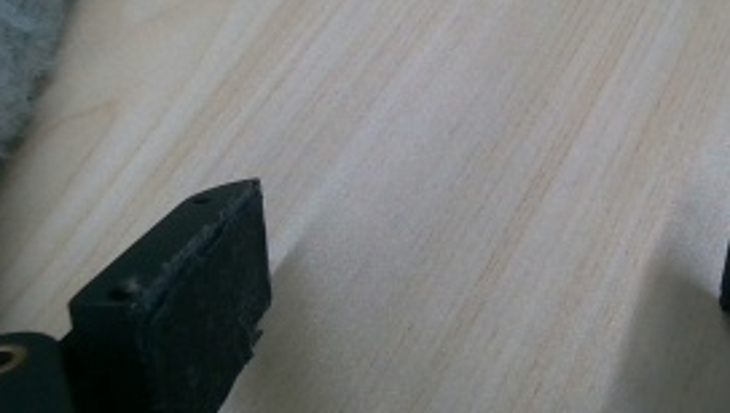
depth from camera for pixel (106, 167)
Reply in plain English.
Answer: The distance from the camera to pixel (106, 167) is 12.6 centimeters.
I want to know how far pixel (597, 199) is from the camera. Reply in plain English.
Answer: The estimated depth of pixel (597, 199) from the camera is 11.0 centimeters.
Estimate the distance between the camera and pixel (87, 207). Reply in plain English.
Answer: The distance from the camera to pixel (87, 207) is 12.3 centimeters.
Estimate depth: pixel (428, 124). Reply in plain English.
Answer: The estimated depth of pixel (428, 124) from the camera is 12.2 centimeters.
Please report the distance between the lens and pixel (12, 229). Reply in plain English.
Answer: From where the picture was taken, pixel (12, 229) is about 12.3 centimeters away.
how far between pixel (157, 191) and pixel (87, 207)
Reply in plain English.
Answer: Pixel (87, 207) lies at a distance from pixel (157, 191) of about 1.4 centimeters.
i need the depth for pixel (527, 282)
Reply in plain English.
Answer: The camera depth at pixel (527, 282) is 10.5 centimeters.
